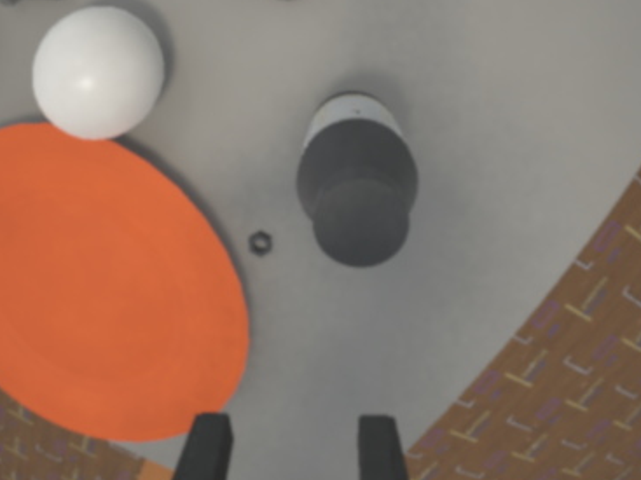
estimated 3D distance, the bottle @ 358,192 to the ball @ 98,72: 13 cm
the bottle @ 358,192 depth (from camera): 15 cm
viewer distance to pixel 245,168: 28 cm
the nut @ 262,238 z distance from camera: 29 cm
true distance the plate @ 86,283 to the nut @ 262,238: 13 cm
